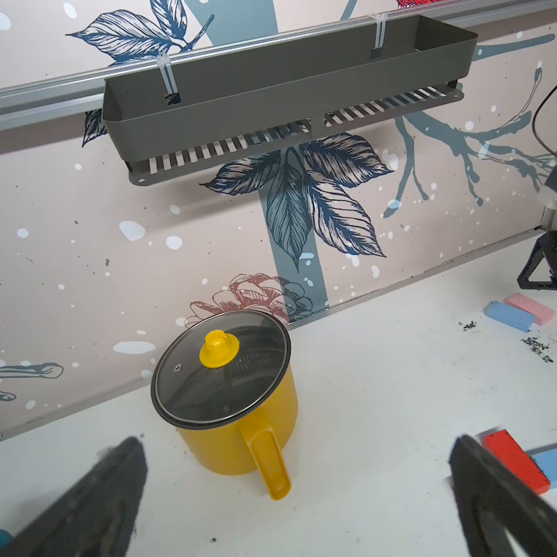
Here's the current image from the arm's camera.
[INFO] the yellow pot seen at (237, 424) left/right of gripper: Left.
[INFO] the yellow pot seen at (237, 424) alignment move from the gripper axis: 59 mm left; 186 mm down.
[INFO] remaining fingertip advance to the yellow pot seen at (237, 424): 158 mm.
